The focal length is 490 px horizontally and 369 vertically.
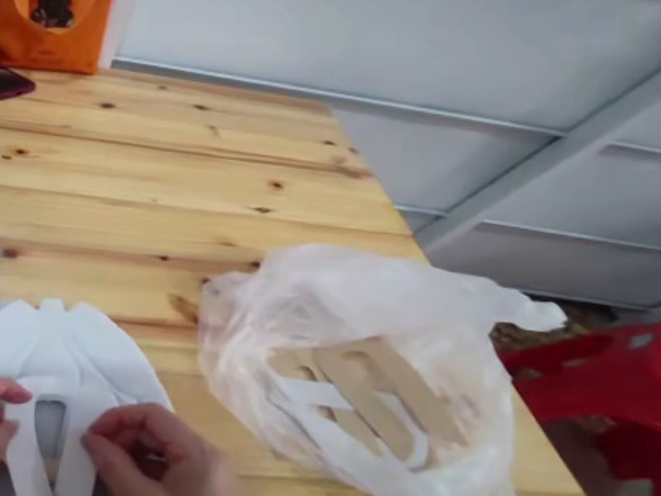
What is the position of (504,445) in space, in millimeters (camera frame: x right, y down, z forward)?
(108, 186, 460)

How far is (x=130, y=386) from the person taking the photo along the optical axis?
0.341 m

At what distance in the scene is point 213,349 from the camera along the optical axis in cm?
41.5

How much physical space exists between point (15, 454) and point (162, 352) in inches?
6.11

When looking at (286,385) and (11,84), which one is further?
(11,84)

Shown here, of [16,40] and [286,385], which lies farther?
[16,40]

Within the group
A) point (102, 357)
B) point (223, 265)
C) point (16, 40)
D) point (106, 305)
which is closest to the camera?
point (102, 357)

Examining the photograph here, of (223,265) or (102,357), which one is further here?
(223,265)

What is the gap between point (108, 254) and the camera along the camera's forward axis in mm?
437

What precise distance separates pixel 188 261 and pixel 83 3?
1.403 feet

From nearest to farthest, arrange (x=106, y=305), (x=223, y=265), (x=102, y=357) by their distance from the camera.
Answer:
(x=102, y=357)
(x=106, y=305)
(x=223, y=265)

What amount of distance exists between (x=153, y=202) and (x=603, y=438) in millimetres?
1467

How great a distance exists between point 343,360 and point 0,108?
53.0 cm

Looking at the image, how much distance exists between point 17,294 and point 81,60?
502 mm

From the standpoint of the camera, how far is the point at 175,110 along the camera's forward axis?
2.248 ft

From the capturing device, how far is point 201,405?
1.258 feet

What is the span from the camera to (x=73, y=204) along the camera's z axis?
0.459 metres

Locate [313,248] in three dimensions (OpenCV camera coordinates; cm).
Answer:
(-1.4, 0.1, 47.2)

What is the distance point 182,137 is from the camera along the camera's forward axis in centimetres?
63.9

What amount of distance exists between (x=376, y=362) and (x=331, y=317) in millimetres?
60

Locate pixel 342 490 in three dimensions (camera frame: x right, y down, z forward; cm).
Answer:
(0.4, 21.9, 39.1)

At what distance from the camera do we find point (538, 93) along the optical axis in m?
1.128

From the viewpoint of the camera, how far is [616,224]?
155.9 cm
